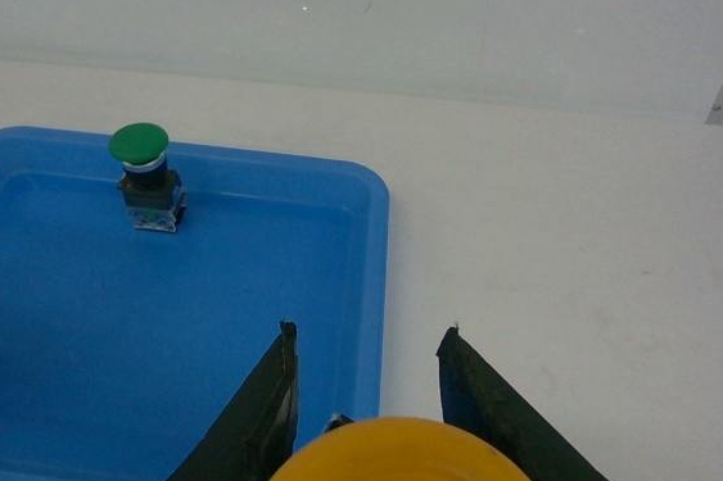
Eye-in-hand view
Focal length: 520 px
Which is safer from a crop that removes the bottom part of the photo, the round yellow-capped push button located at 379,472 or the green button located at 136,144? The green button.
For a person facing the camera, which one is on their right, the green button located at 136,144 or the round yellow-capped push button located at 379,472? The green button.
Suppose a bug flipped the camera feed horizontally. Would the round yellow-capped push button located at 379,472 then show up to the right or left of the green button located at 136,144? Left.
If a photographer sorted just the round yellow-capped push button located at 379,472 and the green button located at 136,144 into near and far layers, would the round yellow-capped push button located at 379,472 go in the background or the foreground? The foreground.
